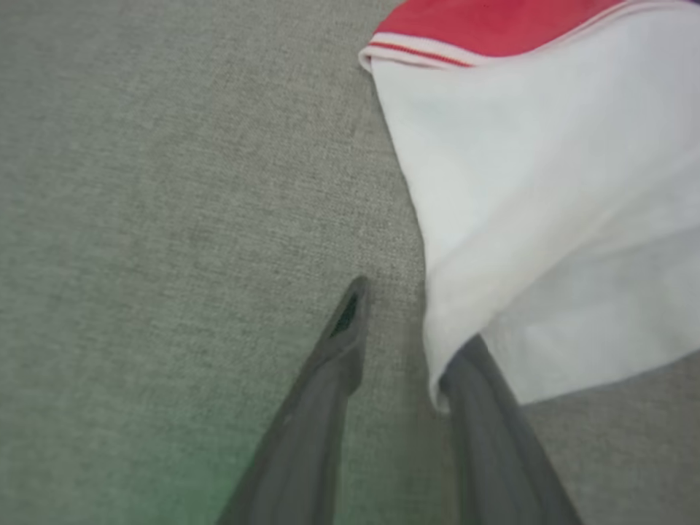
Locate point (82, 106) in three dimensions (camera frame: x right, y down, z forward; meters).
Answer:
(-0.084, -0.049, 0.120)

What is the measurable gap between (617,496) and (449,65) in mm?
149

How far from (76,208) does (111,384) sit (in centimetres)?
5.1

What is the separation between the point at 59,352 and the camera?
0.304ft

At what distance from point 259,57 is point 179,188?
6.0 centimetres

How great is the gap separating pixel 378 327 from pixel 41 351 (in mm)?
84

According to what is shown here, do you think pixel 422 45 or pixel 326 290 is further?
pixel 422 45

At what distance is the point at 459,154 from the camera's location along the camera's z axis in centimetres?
12.3

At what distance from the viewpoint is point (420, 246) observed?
0.355 ft

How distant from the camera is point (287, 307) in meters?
0.100

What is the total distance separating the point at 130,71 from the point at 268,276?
3.49 inches

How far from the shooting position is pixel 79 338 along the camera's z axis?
0.309 feet

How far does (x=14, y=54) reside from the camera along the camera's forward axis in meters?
0.128

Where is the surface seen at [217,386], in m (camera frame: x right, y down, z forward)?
(-0.033, 0.032, 0.092)

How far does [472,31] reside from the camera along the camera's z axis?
0.136m

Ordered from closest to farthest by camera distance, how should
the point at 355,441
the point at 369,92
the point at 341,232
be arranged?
the point at 355,441 < the point at 341,232 < the point at 369,92

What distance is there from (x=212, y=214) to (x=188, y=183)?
0.013 m

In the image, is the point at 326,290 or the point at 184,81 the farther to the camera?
the point at 184,81

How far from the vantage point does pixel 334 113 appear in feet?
0.410

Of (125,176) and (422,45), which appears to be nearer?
(125,176)

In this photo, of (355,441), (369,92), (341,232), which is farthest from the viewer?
(369,92)

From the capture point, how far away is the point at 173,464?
85mm

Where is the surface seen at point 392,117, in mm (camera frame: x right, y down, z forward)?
(15, -52, 127)
